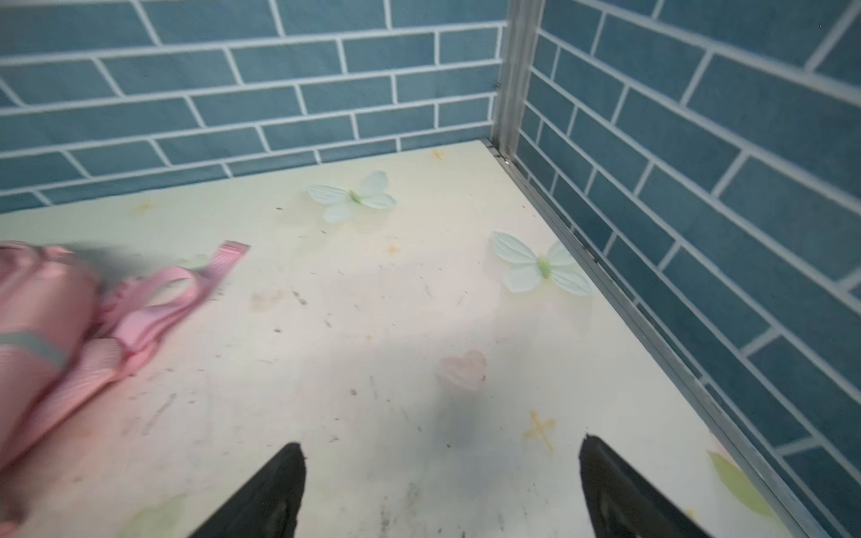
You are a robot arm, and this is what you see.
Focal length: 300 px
The straight-line distance between the gripper tips and the bag at (82, 333) is 32.0 centimetres.
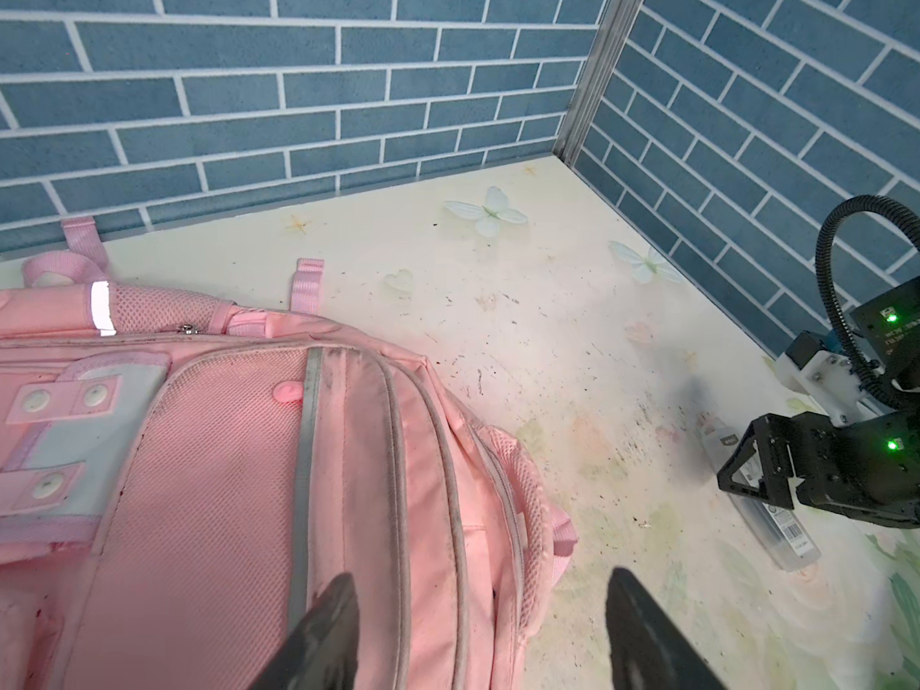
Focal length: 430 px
The straight-line distance between the gripper tips and the bag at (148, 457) is 24.8 centimetres.
